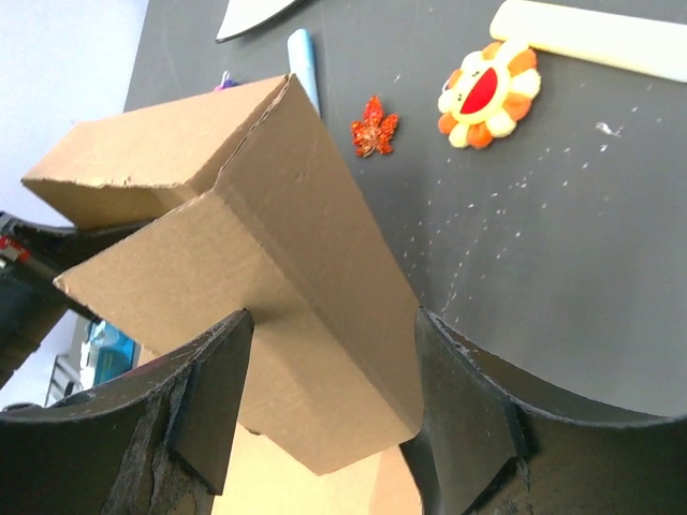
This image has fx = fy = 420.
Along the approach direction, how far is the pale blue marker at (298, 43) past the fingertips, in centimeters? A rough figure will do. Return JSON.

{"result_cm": 33}

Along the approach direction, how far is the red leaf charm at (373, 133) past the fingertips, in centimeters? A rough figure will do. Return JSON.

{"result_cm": 20}

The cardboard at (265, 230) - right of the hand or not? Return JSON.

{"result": false}

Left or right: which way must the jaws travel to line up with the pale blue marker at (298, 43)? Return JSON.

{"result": "left"}

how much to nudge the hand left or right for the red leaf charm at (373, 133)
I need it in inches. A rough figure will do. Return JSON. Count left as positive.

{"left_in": -1}

